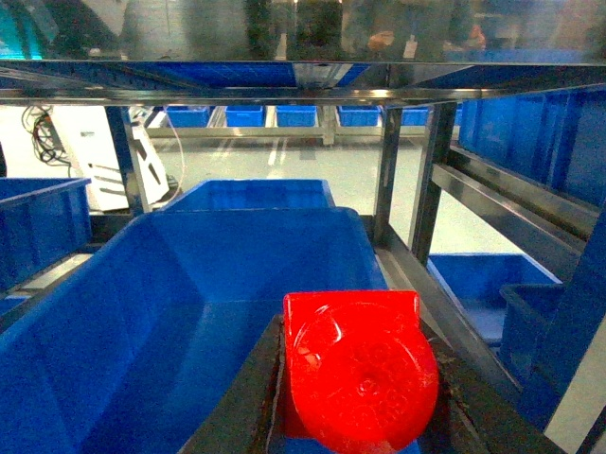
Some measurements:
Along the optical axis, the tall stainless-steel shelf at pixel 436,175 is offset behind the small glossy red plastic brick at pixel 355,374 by 0.86 m.
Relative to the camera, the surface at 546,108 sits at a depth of 0.61 m.
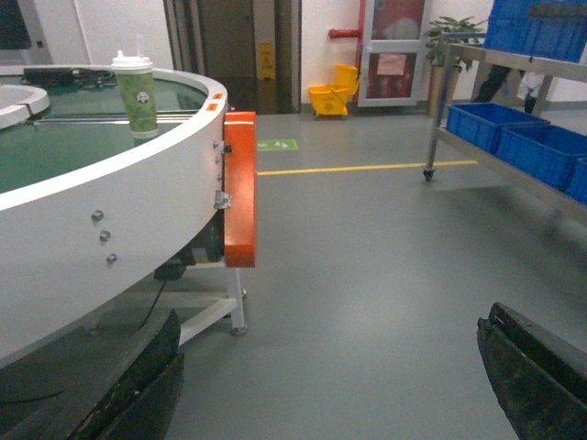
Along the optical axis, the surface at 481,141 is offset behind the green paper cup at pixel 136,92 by 1.22 m.
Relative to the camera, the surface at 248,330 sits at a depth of 1.44 m.
